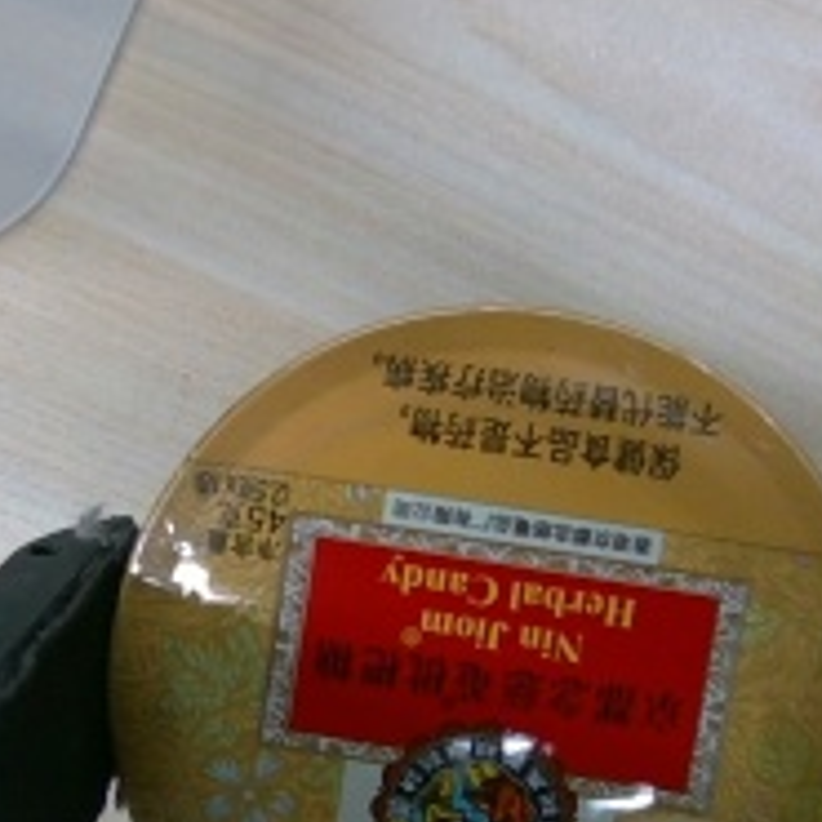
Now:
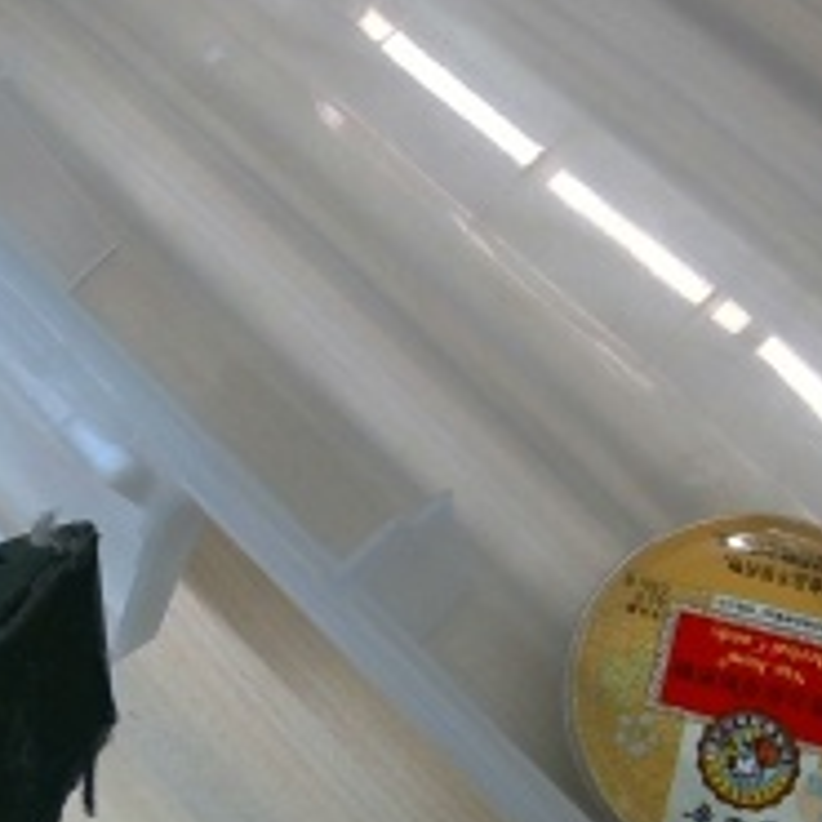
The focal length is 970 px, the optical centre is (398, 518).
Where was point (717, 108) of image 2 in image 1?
out of view
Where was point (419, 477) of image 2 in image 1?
out of view
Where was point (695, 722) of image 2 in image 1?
moved
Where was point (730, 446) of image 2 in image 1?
out of view
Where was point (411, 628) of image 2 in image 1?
out of view
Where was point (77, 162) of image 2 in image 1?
out of view
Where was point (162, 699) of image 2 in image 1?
out of view
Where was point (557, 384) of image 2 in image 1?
out of view
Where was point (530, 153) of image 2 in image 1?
out of view
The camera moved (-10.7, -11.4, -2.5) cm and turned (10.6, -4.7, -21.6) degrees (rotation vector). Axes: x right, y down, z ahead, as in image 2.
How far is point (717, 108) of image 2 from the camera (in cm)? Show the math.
Match in image 1: out of view, so can't triangulate
Depth ≈ 23.1 cm
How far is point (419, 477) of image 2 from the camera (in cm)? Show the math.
Match in image 1: out of view, so can't triangulate
Depth ≈ 22.0 cm
